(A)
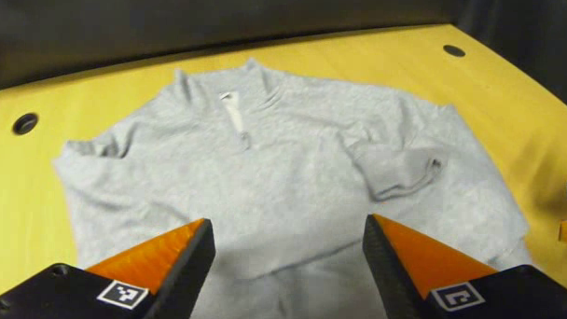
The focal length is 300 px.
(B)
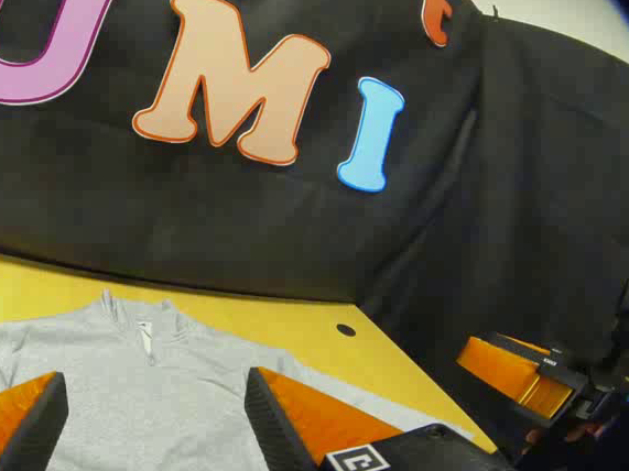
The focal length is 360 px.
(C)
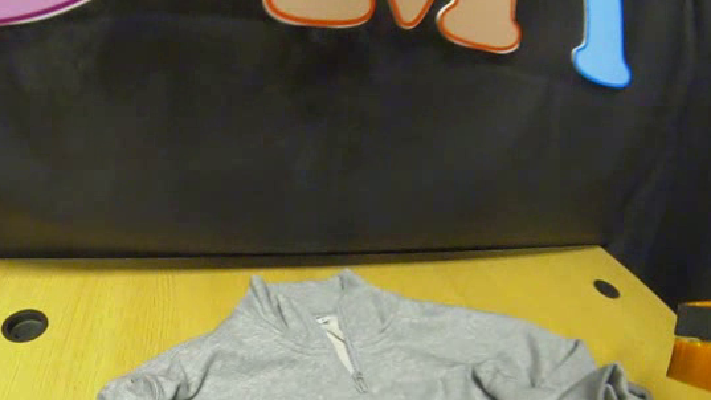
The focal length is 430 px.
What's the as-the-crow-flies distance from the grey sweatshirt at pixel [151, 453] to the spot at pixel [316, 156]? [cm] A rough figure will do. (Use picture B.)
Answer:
~61 cm.
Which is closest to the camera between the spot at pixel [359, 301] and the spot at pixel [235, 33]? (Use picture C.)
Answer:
The spot at pixel [235, 33].
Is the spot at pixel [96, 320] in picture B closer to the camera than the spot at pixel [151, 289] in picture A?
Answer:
No.
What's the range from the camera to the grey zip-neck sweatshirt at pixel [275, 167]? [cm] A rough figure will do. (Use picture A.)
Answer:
~33 cm.
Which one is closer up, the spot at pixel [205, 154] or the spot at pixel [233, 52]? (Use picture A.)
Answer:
The spot at pixel [205, 154].
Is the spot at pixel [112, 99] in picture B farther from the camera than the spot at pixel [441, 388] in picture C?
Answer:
Yes.
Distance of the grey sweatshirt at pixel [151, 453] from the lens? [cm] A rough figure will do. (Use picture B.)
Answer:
~29 cm.
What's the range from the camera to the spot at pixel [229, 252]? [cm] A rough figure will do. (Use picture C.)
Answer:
~49 cm.
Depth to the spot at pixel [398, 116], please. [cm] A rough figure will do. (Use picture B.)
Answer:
~73 cm.
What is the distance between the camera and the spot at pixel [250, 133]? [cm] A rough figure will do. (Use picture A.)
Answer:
~35 cm.
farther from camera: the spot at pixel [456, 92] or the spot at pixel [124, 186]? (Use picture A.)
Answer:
The spot at pixel [456, 92].
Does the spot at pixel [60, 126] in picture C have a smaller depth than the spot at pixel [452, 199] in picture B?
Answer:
Yes.
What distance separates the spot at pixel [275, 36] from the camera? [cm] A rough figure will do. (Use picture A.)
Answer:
~49 cm.
